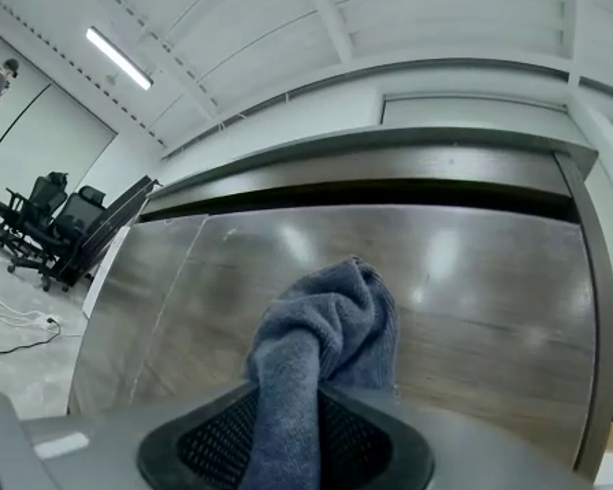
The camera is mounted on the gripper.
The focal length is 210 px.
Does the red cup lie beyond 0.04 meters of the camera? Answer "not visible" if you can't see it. not visible
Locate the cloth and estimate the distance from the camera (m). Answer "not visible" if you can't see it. (312, 372), 0.08 meters
